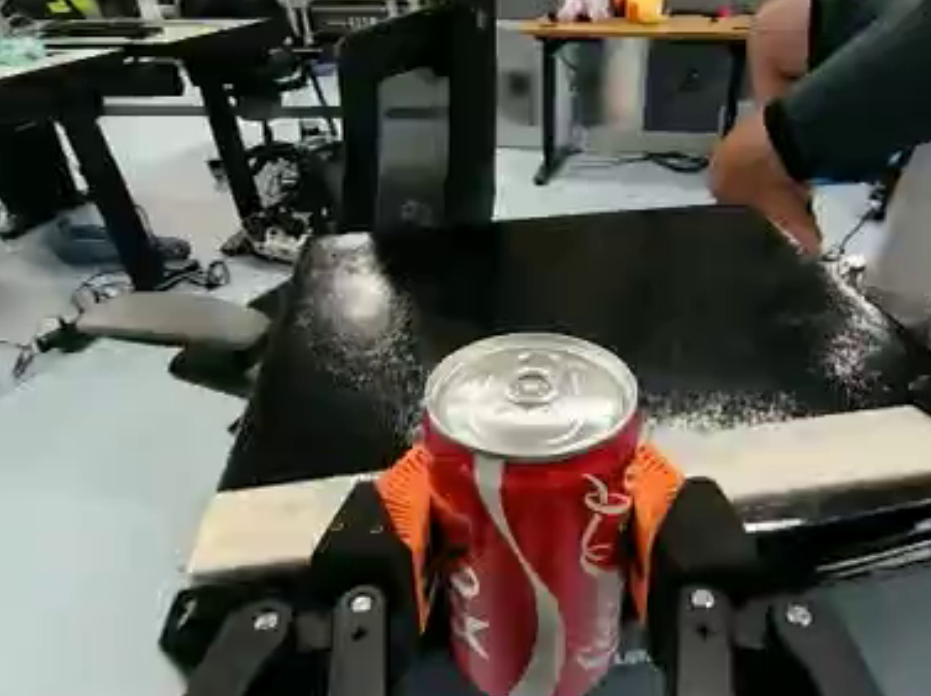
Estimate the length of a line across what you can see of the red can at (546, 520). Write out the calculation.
Physical size ≈ 5.0 cm
Endpoints: (435, 520), (626, 520)
Apparent size = 626 − 435 = 191 px
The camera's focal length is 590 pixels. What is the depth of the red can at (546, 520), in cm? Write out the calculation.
Depth = focal length × physical size / apparent size = 590 × 5.0 / 191 = 15.4 cm
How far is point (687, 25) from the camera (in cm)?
254.9
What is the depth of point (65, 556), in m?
1.222
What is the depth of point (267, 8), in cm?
235.9
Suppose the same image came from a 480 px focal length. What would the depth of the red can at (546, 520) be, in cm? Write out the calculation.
Depth = focal length × physical size / apparent size = 480 × 5.0 / 191 = 12.6 cm
